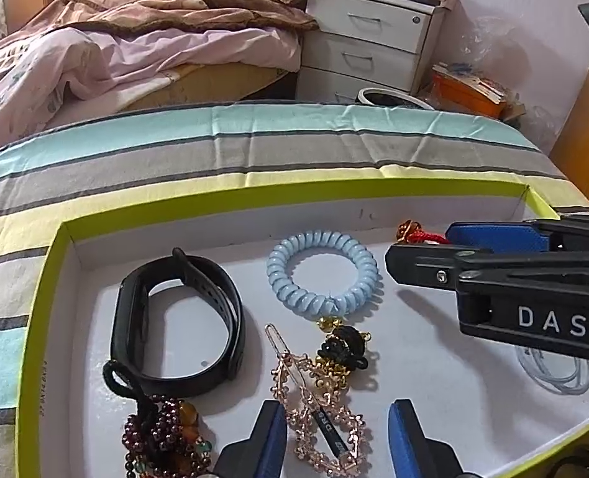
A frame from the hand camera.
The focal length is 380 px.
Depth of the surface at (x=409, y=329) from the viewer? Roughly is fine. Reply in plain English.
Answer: I'd say 163 millimetres.
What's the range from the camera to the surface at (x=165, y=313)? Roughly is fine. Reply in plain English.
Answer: Somewhere near 161 millimetres.
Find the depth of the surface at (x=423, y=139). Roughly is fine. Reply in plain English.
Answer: It's 315 millimetres away.
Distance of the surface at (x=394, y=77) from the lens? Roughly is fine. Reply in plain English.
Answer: Estimated at 1122 millimetres.
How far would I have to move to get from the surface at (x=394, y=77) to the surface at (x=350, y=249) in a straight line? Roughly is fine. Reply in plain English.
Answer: They're about 1109 millimetres apart.
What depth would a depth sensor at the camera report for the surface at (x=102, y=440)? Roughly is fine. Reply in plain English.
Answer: Its depth is about 116 millimetres.
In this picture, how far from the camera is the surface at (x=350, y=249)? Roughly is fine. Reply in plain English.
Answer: The surface at (x=350, y=249) sits about 190 millimetres away.
